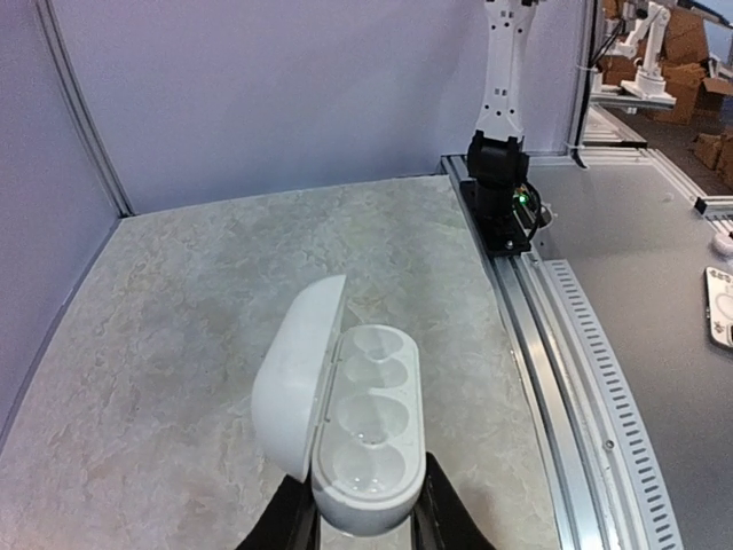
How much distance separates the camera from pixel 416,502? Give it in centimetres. 7.3 centimetres
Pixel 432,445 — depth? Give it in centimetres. 35.6 centimetres
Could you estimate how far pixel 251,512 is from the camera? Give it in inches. 12.5 inches
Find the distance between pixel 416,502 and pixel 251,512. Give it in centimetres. 33.0 centimetres
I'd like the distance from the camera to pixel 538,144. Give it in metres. 0.744 metres
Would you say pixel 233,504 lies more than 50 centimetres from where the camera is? no
